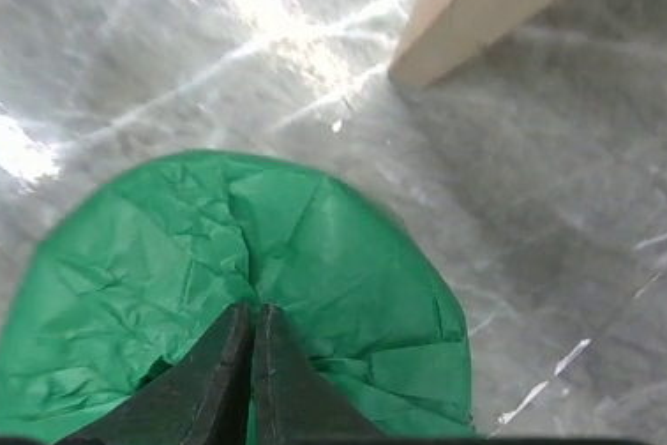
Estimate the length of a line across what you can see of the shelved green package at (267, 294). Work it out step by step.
True size ≈ 9.6 cm
Opposite edges: (14, 299), (450, 291)
Size in pixels = √((450 - 14)² + (299 - 291)²) = 436 px
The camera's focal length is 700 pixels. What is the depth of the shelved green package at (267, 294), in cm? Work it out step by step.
Distance from the camera = focal length · true size / size in pixels = 700 · 9.6 / 436 = 15.4 cm
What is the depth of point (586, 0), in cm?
25.0
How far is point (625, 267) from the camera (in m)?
0.26
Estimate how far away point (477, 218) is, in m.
0.26
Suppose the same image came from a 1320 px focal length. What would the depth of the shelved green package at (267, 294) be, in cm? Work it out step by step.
Distance from the camera = focal length · true size / size in pixels = 1320 · 9.6 / 436 = 29.1 cm
